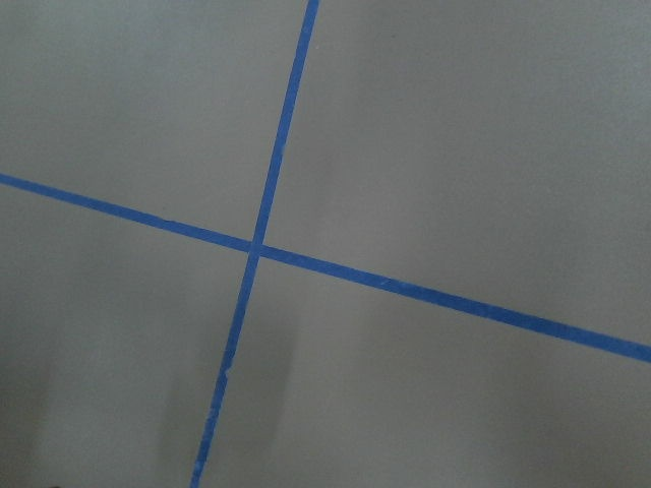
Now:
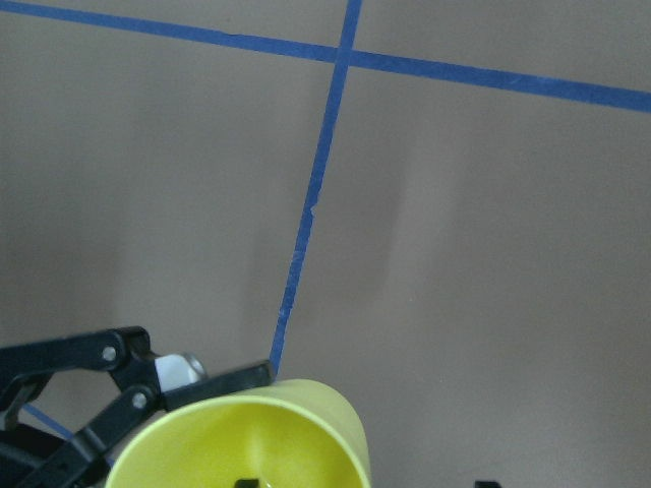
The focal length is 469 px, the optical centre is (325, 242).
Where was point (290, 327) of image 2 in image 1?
[203, 480]
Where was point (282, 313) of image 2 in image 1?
[197, 465]
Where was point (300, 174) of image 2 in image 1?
[217, 341]
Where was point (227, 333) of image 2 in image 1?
[145, 483]
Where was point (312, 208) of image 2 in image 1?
[226, 372]
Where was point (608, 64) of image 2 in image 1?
[449, 277]
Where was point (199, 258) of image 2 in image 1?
[124, 410]
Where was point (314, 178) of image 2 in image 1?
[229, 345]
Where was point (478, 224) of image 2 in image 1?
[360, 394]
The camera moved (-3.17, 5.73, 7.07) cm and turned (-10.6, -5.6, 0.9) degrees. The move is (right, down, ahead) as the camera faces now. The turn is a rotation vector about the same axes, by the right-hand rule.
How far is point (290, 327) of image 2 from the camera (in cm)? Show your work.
Same point in image 1: (203, 480)
Lens distortion: small
Without the rotation = (203, 480) rotated by (10.6, 5.6, -0.9) degrees = (261, 377)
Disparity in y = 377 − 327 = 50 px
Pixels from centre = 377 − 242 = 135 px
Depth = (focal length × move down − pixels from centre × move ahead) / disparity = (469 × 5.73 − 135 × 7.07) / 50 = (2687.37 − 954.45) / 50 = 1732.92 / 50 = 34.7 cm
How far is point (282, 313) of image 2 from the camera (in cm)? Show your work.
Same point in image 1: (197, 465)
Lens distortion: small
Without the rotation = (197, 465) rotated by (10.6, 5.6, -0.9) degrees = (254, 364)
Disparity in y = 364 − 313 = 51 px
Pixels from centre = 364 − 242 = 122 px
Depth = (focal length × move down − pixels from centre × move ahead) / disparity = (469 × 5.73 − 122 × 7.07) / 51 = (2687.37 − 862.54) / 51 = 1824.83 / 51 = 35.8 cm
